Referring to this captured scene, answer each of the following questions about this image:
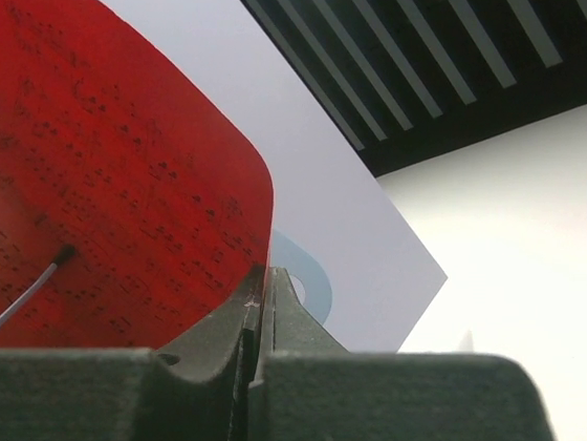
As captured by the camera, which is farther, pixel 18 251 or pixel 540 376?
pixel 540 376

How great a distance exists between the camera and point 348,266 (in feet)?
2.585

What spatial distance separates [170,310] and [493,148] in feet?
4.758

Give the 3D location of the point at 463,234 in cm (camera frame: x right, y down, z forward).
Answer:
(43.6, 3.6, 117.2)

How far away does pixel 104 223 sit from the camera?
0.208 metres

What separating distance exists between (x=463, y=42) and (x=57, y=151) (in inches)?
58.17

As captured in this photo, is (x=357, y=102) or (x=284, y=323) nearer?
(x=284, y=323)

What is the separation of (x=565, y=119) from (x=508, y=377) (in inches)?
59.32

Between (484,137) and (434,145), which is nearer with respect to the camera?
(484,137)

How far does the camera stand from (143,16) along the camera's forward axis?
62.4 cm

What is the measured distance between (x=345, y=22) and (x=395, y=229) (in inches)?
38.17

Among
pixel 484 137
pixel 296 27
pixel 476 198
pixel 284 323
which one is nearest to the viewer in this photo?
pixel 284 323

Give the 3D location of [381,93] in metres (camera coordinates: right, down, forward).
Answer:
(0.319, -0.462, 1.669)

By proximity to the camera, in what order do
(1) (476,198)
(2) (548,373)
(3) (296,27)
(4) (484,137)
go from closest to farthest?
(2) (548,373)
(1) (476,198)
(4) (484,137)
(3) (296,27)

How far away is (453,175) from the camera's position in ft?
4.838

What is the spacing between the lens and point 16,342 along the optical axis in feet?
0.615

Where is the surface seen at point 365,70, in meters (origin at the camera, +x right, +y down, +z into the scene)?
(0.256, -0.535, 1.633)

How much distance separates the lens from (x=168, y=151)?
17.7cm

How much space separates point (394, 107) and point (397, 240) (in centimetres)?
94.6

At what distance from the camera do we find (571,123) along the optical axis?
4.150 feet

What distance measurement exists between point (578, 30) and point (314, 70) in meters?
0.881

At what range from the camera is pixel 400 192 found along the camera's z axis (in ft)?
5.388

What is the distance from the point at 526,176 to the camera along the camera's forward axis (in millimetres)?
1204
